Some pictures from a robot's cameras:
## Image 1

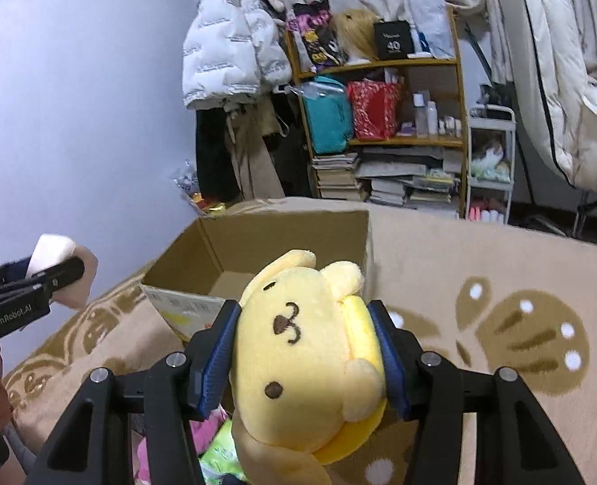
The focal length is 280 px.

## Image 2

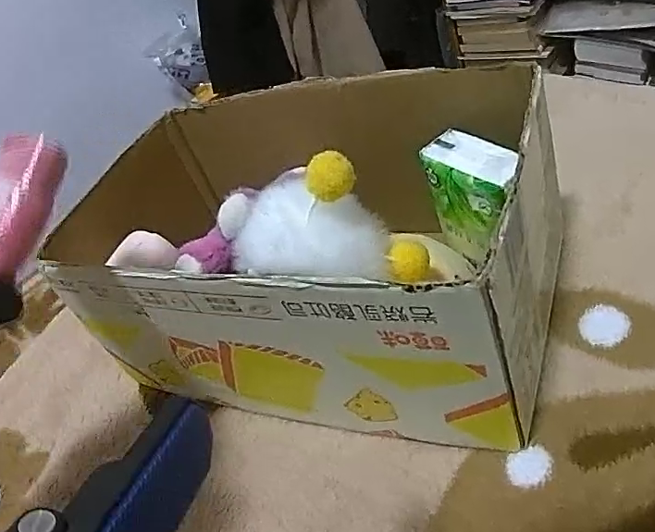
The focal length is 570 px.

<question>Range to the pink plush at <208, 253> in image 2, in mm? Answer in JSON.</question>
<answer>{"result_mm": 282}</answer>
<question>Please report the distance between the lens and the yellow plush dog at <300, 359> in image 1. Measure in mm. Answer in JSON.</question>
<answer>{"result_mm": 82}</answer>
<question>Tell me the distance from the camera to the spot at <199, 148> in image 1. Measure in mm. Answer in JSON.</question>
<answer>{"result_mm": 1147}</answer>
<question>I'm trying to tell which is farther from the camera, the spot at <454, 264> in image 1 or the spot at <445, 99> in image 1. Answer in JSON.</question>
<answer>{"result": "spot at <445, 99> in image 1"}</answer>
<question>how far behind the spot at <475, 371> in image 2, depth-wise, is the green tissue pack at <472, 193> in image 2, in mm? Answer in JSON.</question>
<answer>{"result_mm": 60}</answer>
